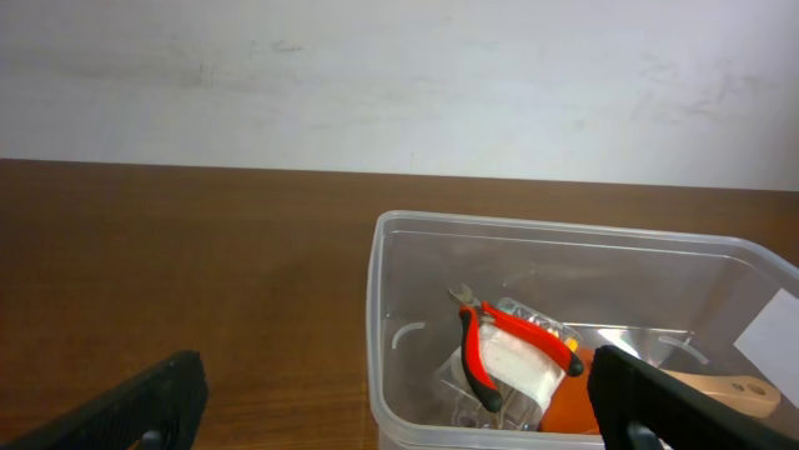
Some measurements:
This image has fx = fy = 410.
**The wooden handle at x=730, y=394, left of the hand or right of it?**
Right

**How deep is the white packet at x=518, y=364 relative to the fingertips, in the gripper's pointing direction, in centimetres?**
About 13.3 centimetres

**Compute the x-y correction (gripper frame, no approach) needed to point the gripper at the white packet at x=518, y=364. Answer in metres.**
Right: 0.080 metres, down: 0.131 metres

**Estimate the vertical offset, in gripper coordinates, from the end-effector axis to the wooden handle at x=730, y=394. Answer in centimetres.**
Down: 16.2 centimetres

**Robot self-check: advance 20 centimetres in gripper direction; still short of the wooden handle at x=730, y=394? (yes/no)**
No

